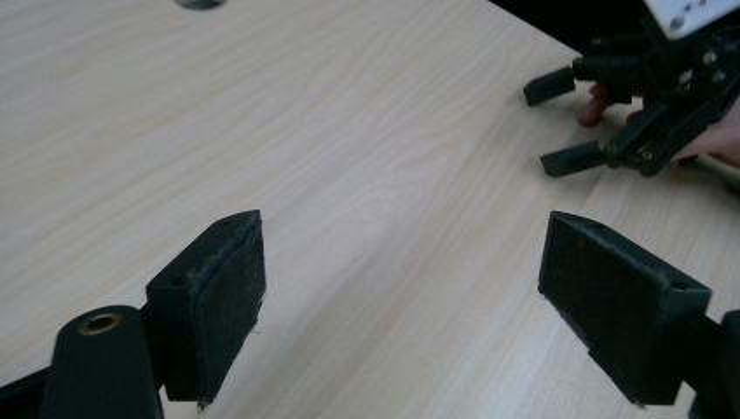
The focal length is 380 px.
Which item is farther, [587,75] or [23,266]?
[587,75]

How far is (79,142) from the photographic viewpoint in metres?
0.25

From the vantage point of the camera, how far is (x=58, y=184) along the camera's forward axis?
0.23 meters

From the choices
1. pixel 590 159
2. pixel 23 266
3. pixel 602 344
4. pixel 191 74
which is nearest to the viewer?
pixel 602 344

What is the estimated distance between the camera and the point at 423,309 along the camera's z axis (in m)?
0.23

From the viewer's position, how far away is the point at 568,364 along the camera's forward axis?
0.23 meters

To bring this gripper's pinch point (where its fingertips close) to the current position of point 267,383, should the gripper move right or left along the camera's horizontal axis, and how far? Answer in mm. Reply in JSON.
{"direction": "left", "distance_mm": 62}

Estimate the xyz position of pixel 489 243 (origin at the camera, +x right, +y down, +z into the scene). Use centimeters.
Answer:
(8.3, 2.3, 26.3)

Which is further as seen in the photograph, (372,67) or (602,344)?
(372,67)

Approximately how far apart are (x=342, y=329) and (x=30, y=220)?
0.19 meters

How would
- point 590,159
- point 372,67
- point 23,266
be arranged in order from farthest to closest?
point 372,67, point 590,159, point 23,266

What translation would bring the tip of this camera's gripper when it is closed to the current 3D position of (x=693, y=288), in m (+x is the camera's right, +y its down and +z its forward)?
(0.044, 0.006, -0.051)

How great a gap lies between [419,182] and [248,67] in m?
0.17

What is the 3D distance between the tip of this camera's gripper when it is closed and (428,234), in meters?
0.15

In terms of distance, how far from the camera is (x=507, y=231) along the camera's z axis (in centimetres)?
27.1

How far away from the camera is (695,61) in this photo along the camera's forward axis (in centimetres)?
24.1

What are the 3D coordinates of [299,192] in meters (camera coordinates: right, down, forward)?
(-0.048, -0.012, 0.259)

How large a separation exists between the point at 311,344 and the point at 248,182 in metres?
0.12

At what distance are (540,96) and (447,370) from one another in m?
0.25

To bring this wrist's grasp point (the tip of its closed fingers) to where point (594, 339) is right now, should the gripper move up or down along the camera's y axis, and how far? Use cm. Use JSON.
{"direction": "down", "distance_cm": 1.9}

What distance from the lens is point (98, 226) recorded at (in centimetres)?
22.4

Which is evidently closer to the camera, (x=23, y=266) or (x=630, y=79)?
(x=23, y=266)

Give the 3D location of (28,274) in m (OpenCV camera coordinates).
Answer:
(-0.185, 0.035, 0.204)

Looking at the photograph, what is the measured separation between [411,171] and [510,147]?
0.315 feet

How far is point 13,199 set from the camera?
22.5 centimetres

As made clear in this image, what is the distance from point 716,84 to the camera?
0.24 m

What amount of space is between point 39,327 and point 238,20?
0.28 m
